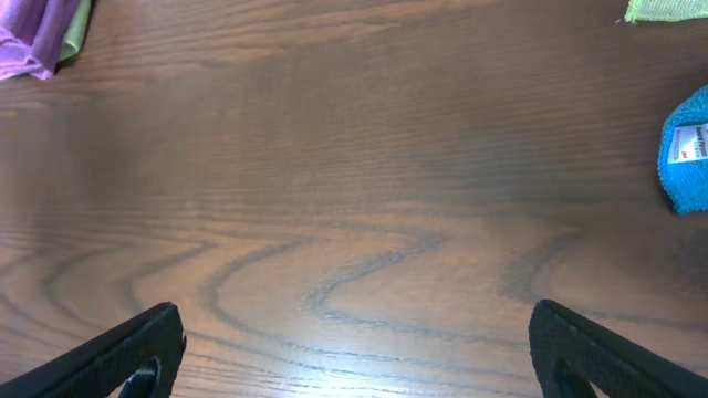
**Question:** Report the depth value at pixel (70, 52).
[A] 68.6 centimetres
[B] 45.0 centimetres
**Answer:** [B]

**Question:** Report the depth value at pixel (544, 123).
[A] 24.1 centimetres
[B] 203.7 centimetres
[C] 49.0 centimetres
[D] 100.0 centimetres
**Answer:** [A]

**Question:** Report the depth value at pixel (542, 338).
[A] 3.0 centimetres
[B] 1.7 centimetres
[C] 8.9 centimetres
[D] 5.2 centimetres
**Answer:** [C]

**Question:** Report the depth value at pixel (446, 270).
[A] 12.7 centimetres
[B] 23.9 centimetres
**Answer:** [B]

**Question:** Report the depth value at pixel (374, 276).
[A] 17.7 centimetres
[B] 36.6 centimetres
[C] 12.3 centimetres
[D] 25.4 centimetres
**Answer:** [D]

**Question:** Report the depth value at pixel (345, 45).
[A] 31.2 centimetres
[B] 57.3 centimetres
[C] 17.0 centimetres
**Answer:** [A]

**Question:** Please verify whether the lens is less than 9.7 centimetres from pixel (402, 339).
[A] No
[B] Yes
**Answer:** [A]

